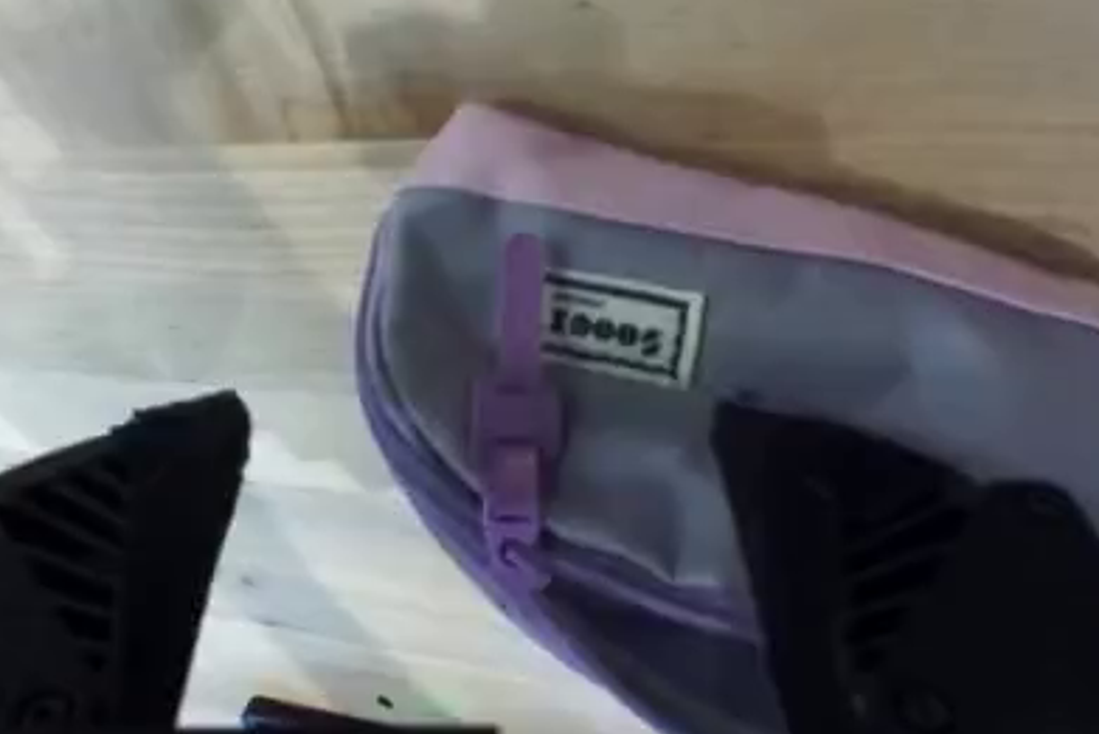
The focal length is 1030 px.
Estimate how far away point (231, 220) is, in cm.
30.3
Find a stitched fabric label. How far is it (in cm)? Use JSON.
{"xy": [619, 324], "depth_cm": 20.8}
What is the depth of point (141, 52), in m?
0.275
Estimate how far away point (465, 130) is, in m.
0.236
